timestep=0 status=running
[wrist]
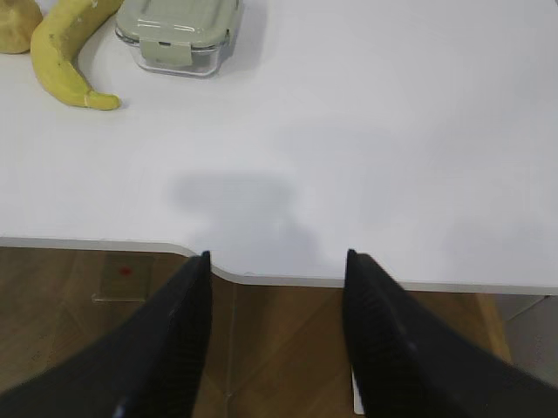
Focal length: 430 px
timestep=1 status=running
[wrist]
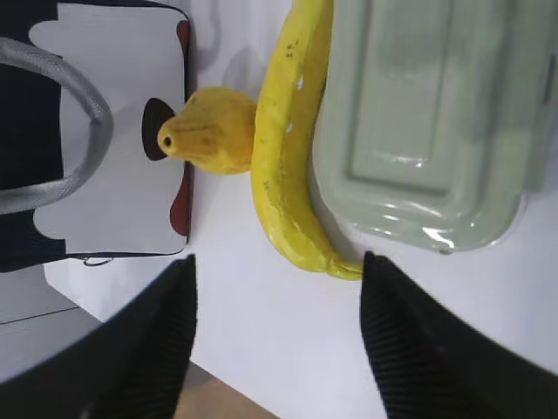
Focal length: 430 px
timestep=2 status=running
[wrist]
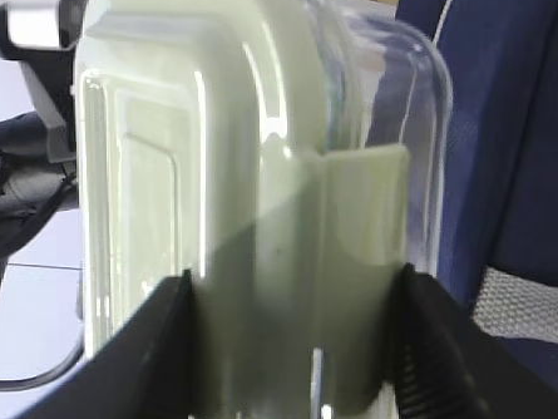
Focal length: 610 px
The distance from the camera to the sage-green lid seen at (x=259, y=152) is 10 centimeters.
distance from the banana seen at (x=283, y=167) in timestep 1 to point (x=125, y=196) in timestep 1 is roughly 16 centimeters
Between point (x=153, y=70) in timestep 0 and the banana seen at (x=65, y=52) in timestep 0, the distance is 8 centimeters.
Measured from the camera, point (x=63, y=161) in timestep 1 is 33 centimeters away.
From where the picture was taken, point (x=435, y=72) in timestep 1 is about 18 centimeters away.
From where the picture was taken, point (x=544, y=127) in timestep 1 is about 17 centimeters away.
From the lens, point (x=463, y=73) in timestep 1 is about 18 centimeters away.
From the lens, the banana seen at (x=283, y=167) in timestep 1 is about 29 centimeters away.
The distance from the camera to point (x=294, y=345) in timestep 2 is 10 centimeters.
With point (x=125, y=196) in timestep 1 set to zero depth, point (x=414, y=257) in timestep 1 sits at -11 centimeters.
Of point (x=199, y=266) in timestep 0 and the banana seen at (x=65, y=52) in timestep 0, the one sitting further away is the banana seen at (x=65, y=52) in timestep 0.
